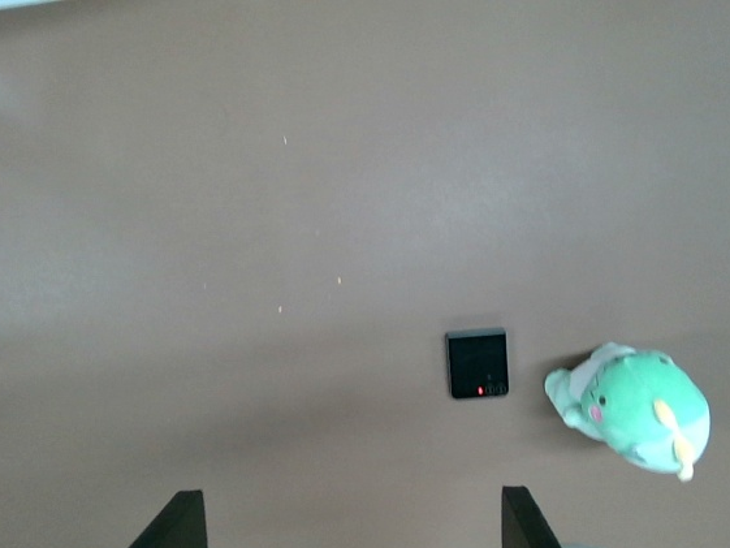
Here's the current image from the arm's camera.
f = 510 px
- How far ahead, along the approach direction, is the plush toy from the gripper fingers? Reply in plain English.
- The axial distance from the jaws to the plush toy is 28 cm.
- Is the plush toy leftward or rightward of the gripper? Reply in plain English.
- Horizontally, the plush toy is offset from the gripper to the right.
